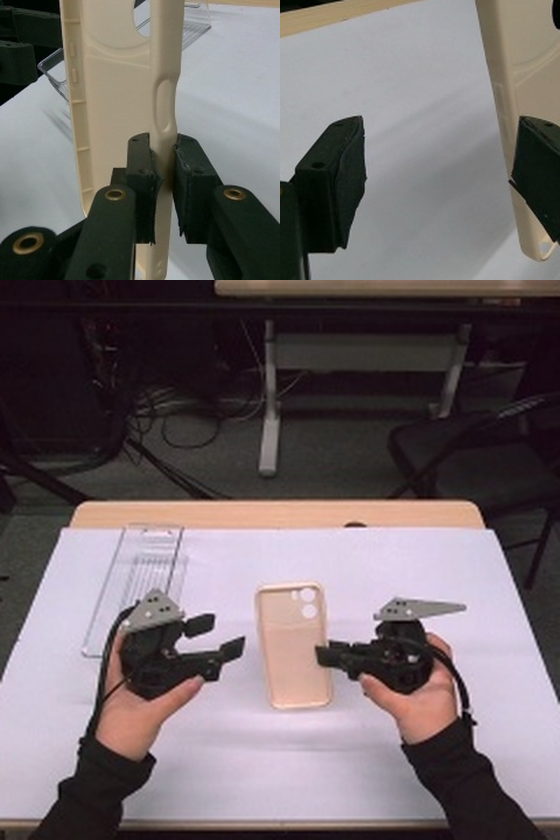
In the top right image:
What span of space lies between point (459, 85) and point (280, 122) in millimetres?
215

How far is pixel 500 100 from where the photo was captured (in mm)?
123

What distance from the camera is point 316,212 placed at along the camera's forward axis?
0.233 ft

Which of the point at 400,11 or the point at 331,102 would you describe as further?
the point at 400,11

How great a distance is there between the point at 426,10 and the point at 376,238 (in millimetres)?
407

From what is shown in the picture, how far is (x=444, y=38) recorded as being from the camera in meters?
0.450

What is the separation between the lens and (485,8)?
10.5 cm

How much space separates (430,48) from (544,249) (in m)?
0.327

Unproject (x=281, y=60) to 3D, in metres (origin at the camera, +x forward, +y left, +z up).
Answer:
(0.353, 0.164, 0.095)

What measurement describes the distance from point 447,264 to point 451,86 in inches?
8.72

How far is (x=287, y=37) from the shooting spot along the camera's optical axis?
386 millimetres

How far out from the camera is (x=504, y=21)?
0.108 m

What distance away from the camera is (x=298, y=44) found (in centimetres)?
38.0

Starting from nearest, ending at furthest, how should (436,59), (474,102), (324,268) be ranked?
(324,268)
(474,102)
(436,59)

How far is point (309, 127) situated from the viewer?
0.292 meters

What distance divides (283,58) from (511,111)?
32.0 cm

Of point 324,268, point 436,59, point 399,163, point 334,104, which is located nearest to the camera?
point 324,268

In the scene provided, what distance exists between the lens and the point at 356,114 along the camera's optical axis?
31.6 centimetres

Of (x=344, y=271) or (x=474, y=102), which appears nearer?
(x=344, y=271)

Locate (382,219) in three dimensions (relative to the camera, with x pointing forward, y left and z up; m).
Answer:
(0.241, 0.030, -0.064)

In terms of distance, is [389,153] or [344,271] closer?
[344,271]

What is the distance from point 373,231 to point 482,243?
0.089 metres

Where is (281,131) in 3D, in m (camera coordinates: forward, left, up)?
(0.283, 0.132, 0.008)
